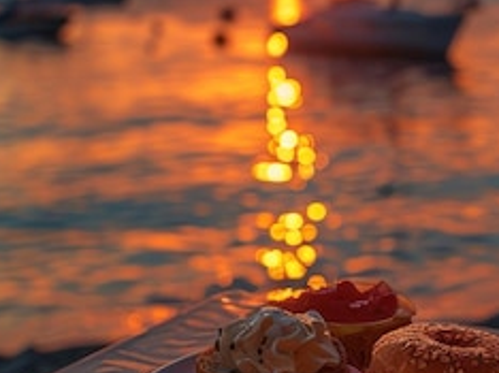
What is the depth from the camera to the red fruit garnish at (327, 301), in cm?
70.0
